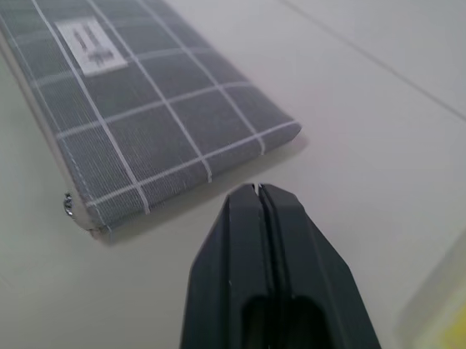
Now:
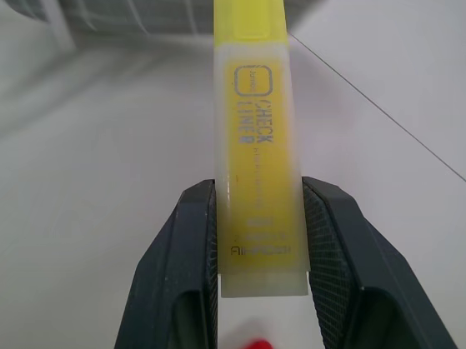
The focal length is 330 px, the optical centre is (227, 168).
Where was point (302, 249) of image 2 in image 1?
moved
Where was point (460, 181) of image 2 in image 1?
out of view
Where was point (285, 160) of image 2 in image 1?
moved
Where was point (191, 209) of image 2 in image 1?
on the gripper
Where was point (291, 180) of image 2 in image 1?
moved
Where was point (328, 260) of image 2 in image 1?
on the gripper
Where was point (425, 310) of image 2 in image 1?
on the gripper
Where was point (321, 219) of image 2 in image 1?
on the gripper
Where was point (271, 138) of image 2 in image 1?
moved
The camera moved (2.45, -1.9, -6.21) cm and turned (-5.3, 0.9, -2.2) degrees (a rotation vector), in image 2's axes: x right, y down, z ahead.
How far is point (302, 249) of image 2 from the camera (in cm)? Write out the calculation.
Match in image 1: it moved, so can't triangulate
Depth ≈ 8.4 cm
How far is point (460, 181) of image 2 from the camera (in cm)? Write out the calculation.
Match in image 1: out of view, so can't triangulate
Depth ≈ 27.0 cm
